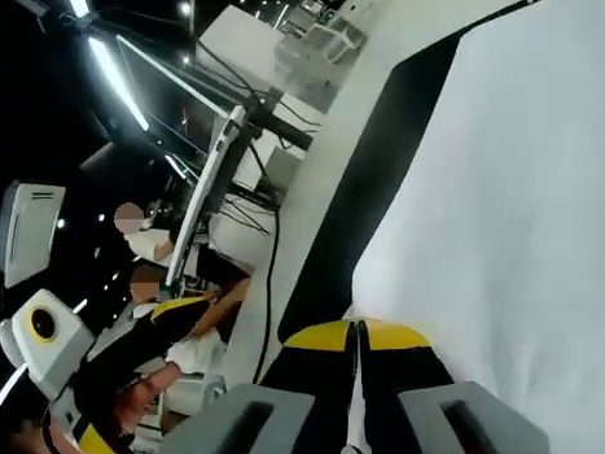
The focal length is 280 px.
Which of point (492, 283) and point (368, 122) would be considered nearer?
point (492, 283)

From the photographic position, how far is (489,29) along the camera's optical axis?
0.426ft

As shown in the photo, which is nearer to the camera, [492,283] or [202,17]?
[492,283]

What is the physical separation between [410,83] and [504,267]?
0.203 meters

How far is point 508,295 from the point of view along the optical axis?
73 mm

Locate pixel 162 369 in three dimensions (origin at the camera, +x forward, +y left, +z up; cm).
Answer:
(18.1, 11.8, -11.5)

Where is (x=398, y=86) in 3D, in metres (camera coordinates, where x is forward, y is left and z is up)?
(0.235, -0.092, 0.140)

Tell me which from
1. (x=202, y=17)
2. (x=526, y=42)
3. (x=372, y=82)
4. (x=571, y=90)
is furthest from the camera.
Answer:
(x=202, y=17)

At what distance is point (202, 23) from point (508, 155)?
5.006 m

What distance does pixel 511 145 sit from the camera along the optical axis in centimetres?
9.3

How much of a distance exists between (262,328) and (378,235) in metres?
0.193

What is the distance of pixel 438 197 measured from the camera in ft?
0.424

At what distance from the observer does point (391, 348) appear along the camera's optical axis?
0.087 metres

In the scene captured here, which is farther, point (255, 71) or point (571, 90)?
point (255, 71)

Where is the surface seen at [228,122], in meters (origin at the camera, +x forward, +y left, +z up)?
(0.339, 0.103, 0.136)

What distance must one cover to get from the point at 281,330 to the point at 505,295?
20.2 centimetres

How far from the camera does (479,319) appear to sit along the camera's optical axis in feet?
0.262

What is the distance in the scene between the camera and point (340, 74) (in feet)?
9.794

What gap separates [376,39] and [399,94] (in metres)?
0.294

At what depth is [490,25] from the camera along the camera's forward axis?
0.425 ft

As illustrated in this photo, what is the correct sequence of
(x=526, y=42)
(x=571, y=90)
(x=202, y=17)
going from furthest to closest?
(x=202, y=17), (x=526, y=42), (x=571, y=90)

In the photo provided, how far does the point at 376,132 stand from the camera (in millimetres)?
234

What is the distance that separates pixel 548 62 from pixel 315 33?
320.7 cm
